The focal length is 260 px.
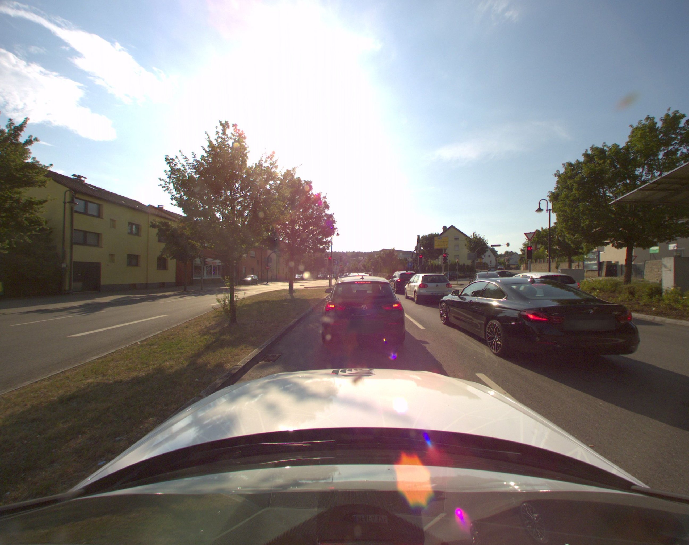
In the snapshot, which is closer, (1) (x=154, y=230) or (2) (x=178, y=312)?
(2) (x=178, y=312)

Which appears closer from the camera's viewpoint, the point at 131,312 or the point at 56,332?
the point at 56,332

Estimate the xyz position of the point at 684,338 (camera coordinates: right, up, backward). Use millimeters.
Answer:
(7253, -1432, -5573)

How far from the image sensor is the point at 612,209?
14306 millimetres

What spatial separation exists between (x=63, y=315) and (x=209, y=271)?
96.7ft

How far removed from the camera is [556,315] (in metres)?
3.92

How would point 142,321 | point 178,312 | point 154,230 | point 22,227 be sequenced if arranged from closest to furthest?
point 142,321, point 178,312, point 22,227, point 154,230

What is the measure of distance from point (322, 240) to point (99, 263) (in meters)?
17.7

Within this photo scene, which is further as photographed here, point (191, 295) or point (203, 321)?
point (191, 295)

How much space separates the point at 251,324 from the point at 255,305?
15.0ft

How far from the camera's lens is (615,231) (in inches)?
515

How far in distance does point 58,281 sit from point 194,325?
18.4 meters

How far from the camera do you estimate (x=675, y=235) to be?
13532mm

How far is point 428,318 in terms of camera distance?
27.8ft

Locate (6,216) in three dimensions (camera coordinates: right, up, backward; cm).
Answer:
(-1544, 240, -1161)

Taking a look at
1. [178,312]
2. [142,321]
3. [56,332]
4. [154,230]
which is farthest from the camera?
[154,230]

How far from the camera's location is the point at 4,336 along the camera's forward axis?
6.58 metres

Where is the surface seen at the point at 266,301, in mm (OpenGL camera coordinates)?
(-4347, -1549, -13470)

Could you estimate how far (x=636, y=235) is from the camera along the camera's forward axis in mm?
12420

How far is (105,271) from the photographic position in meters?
20.1

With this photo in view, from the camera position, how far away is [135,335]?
21.1 ft

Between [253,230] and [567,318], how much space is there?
21.7 feet

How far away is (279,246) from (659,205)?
1801 centimetres
